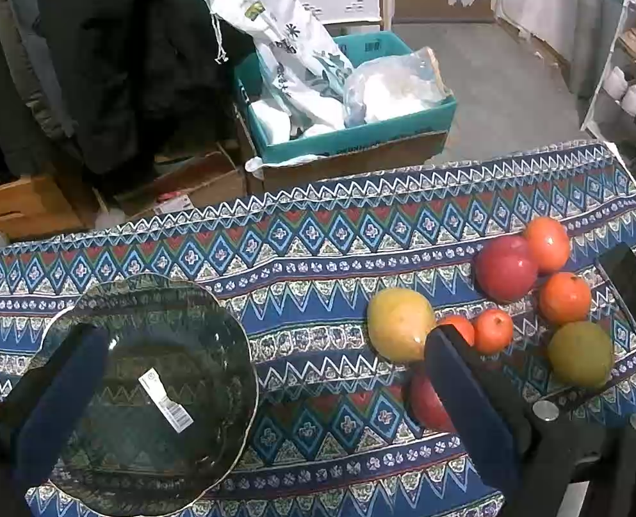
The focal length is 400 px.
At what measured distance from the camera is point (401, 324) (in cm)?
33.3

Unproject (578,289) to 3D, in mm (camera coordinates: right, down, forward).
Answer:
(284, 42, 358)

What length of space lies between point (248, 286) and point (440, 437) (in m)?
0.247

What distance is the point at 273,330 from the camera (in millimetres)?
374

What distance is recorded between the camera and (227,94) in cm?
65.2

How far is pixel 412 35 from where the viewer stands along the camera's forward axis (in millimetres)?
1478

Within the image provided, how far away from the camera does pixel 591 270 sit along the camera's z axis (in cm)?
42.9

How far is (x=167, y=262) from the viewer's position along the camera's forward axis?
42.9cm

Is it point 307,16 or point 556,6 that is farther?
point 556,6

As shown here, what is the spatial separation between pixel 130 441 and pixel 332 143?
0.487 m

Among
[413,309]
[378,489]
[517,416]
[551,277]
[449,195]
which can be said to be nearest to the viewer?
[517,416]

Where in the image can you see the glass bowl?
(144, 396)

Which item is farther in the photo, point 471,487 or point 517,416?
point 471,487

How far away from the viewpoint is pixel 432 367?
0.112 metres

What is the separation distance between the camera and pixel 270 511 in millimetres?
284

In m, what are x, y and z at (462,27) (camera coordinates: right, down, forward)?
(0.735, -1.067, 1.554)

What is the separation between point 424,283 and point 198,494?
307mm

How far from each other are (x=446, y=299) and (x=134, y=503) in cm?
36.5
